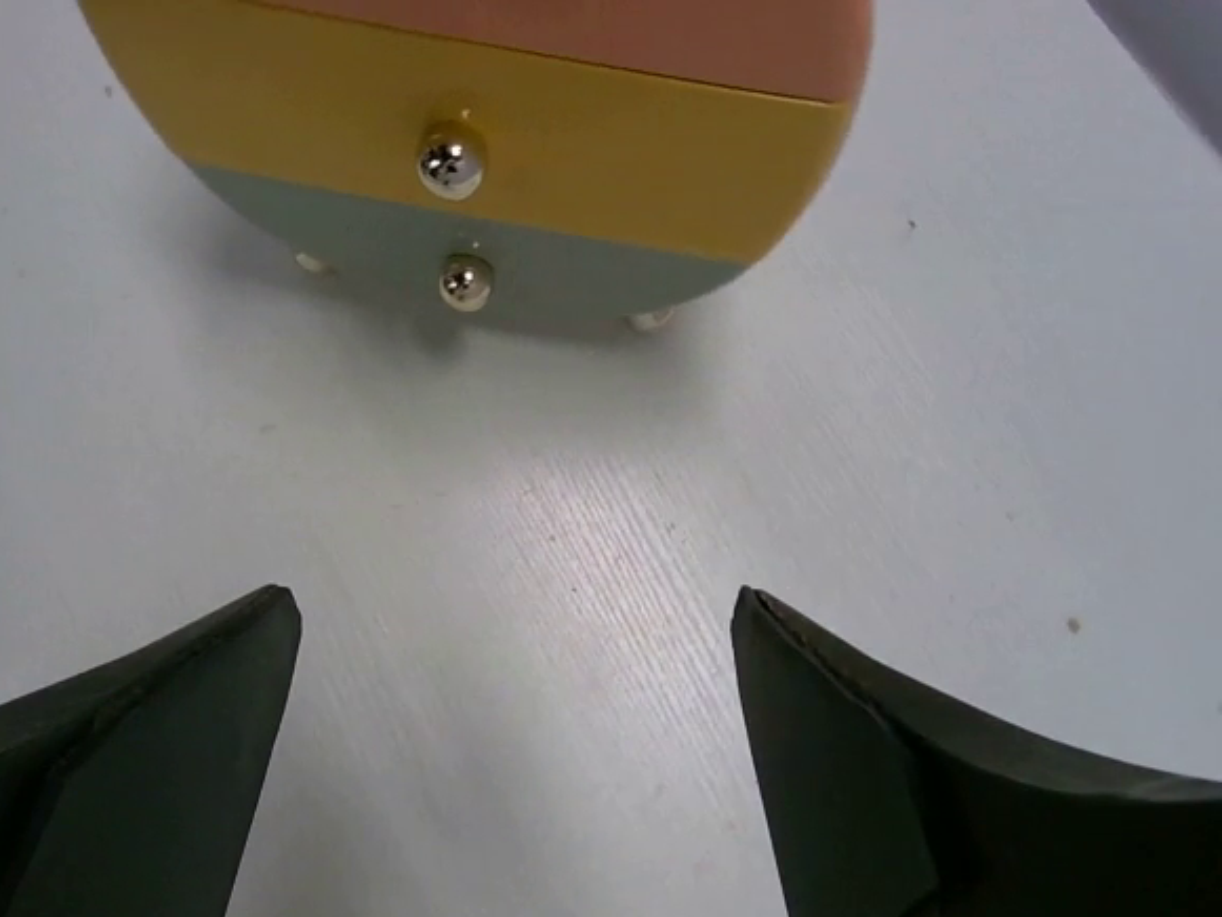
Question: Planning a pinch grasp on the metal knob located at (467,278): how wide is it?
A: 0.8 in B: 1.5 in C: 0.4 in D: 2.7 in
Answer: A

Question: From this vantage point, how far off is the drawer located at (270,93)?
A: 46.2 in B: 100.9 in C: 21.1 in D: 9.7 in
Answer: D

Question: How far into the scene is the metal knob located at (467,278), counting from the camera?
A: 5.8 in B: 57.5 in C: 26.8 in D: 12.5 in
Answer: D

